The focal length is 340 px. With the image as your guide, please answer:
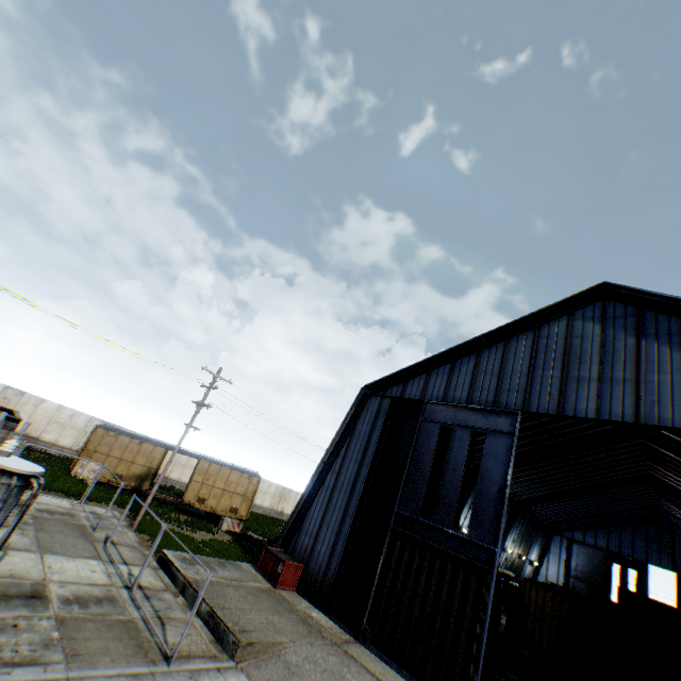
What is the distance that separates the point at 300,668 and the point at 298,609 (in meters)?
4.44

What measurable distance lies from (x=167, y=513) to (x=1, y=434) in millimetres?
14771

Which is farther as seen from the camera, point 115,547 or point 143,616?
point 115,547

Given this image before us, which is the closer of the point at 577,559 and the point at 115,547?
the point at 115,547

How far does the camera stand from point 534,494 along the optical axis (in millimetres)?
37000

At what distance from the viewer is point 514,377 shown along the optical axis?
15.8 metres

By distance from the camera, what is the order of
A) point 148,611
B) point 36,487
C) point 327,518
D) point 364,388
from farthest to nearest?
point 364,388 → point 327,518 → point 148,611 → point 36,487

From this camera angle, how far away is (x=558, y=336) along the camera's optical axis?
1551 centimetres

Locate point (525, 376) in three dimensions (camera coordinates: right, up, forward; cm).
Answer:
(840, -162, 1549)

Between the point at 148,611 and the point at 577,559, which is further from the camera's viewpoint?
the point at 577,559

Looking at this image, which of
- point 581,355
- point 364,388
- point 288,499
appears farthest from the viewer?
point 288,499

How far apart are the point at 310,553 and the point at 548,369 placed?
1470 centimetres

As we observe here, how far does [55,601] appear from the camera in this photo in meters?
9.47

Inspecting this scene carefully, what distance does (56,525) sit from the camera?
14.4 m

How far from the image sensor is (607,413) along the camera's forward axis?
12.8 metres

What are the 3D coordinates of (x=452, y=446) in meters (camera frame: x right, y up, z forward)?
(5.18, -4.88, 15.70)

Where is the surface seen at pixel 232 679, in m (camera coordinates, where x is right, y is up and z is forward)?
(-2.93, -9.18, 9.23)

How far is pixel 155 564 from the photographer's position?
1452cm

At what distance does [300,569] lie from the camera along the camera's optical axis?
16.8 m

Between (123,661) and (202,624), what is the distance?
11.7 ft

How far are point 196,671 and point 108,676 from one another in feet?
7.41

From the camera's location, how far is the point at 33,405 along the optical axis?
1043 inches

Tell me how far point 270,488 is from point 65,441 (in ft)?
72.0
